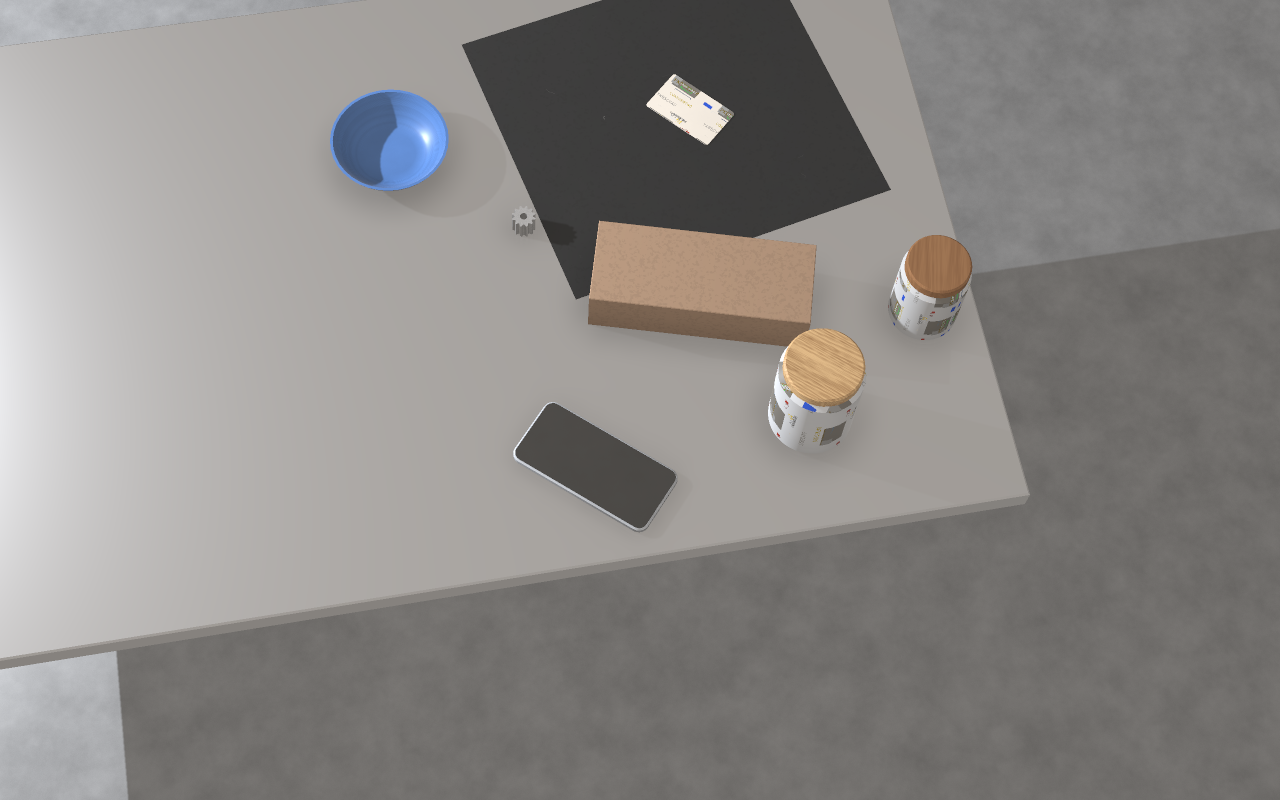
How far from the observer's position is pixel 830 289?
2.147 metres

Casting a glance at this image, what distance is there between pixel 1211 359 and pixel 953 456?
0.892 m

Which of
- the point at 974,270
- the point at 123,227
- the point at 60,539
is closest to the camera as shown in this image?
the point at 60,539

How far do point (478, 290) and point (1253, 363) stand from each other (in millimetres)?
1249

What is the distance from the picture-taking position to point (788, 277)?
2083mm

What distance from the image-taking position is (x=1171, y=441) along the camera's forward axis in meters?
2.755

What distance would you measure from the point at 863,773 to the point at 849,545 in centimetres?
31.1

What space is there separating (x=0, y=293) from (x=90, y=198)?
143 mm

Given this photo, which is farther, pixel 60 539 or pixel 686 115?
pixel 686 115

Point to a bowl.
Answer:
(389, 140)

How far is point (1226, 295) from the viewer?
2.855m

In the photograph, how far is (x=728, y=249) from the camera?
2094 millimetres

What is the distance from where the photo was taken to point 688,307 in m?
2.063

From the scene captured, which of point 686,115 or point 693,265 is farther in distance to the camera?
point 686,115

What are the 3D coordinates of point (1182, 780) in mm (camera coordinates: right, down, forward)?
(700, 491, 2556)

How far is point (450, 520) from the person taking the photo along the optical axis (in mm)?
2018

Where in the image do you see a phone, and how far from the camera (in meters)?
[595,466], 2.041 meters

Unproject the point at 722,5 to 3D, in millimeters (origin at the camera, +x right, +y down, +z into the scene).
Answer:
(96, -457, 2296)

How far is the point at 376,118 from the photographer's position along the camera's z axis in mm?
2201
